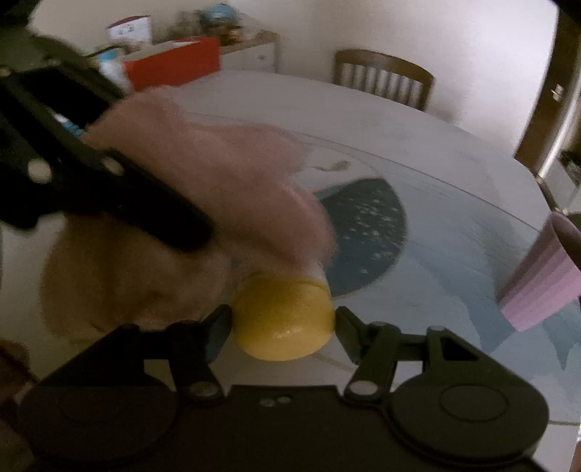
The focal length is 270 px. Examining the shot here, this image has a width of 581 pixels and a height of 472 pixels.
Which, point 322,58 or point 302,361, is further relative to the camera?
point 322,58

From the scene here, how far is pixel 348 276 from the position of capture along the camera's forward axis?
0.230 m

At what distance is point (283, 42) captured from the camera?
1.070m

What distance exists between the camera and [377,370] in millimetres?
64

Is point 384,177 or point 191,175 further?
point 384,177

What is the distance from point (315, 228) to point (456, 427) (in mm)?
70

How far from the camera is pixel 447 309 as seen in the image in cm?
20.8

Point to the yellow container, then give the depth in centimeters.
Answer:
(283, 320), 12.3 centimeters

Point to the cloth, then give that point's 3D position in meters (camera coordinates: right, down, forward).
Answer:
[218,174], at (-0.022, -0.025, 0.088)

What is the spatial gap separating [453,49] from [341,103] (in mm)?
887

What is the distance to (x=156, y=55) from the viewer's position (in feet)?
1.514

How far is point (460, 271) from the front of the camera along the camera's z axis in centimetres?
23.6

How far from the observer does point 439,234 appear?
267 mm

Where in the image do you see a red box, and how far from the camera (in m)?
(174, 65), 0.526 m

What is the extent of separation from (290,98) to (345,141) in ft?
0.662

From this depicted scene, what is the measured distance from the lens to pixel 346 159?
0.348 metres

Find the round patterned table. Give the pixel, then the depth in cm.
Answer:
(418, 145), 39.9 cm

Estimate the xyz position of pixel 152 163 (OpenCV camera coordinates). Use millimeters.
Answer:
(-43, -27, 78)

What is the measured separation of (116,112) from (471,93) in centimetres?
139.2

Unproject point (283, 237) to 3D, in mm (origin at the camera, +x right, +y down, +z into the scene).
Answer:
(0, -3, 83)

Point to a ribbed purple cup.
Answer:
(545,283)
